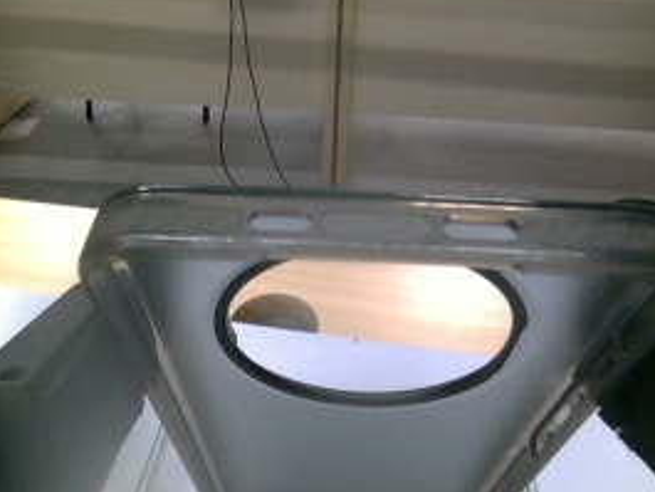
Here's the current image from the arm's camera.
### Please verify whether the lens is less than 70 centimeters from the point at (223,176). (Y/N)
N.

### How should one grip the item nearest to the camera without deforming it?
Gently, by its outer edges.

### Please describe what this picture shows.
The picture shows a close view of an empty translucent phone case with a large dark-rimmed round opening, held above a light wooden surface and a white area, with a pale panel and two thin dark wires behind it.

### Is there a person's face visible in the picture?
No, there is not.

